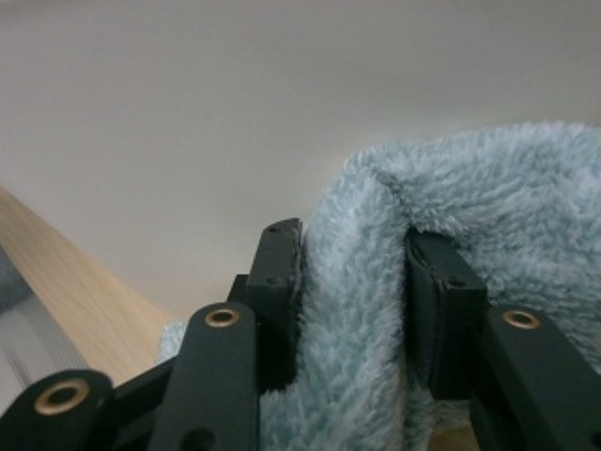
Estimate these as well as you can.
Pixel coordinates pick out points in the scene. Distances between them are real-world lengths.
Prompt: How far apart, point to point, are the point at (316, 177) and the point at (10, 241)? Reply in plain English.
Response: Going straight from the point at (316, 177) to the point at (10, 241) covers 26.8 centimeters.

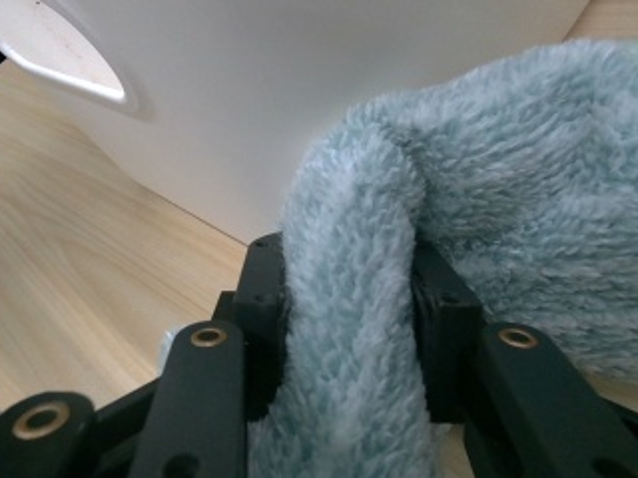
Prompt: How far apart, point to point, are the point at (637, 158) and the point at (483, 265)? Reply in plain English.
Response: Going straight from the point at (637, 158) to the point at (483, 265) covers 3.2 centimeters.

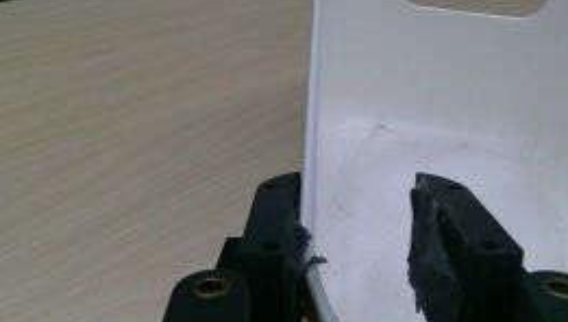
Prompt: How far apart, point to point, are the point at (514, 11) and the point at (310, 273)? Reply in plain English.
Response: Going straight from the point at (514, 11) to the point at (310, 273) covers 50.3 centimeters.

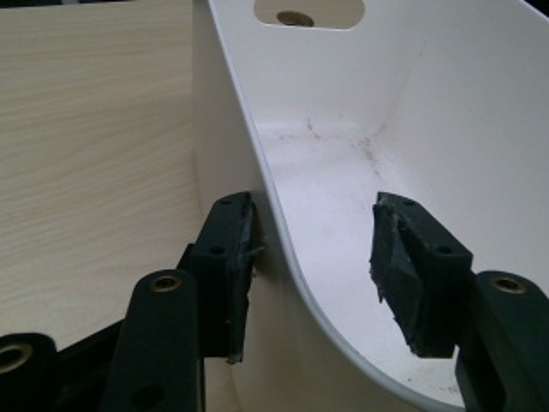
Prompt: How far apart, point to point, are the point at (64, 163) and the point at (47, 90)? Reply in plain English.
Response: Going straight from the point at (64, 163) to the point at (47, 90) covers 9.6 centimeters.

